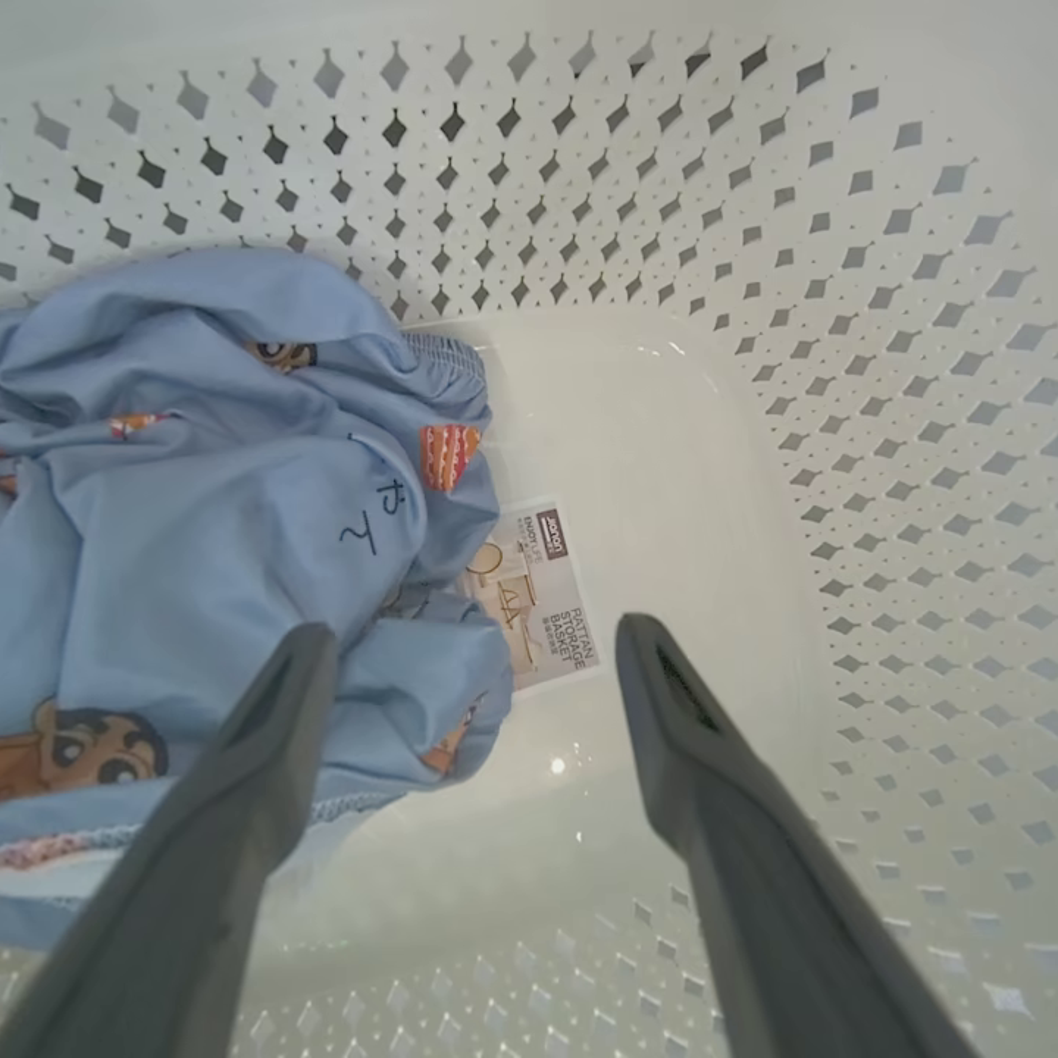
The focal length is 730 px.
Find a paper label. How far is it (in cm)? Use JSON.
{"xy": [535, 587], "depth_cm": 21.3}
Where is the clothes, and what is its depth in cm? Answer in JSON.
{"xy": [116, 531], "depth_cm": 14.0}
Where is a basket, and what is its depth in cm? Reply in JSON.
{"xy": [882, 366], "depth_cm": 18.0}
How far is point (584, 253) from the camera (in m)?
0.201
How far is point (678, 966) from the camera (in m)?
0.169
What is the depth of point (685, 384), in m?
0.228
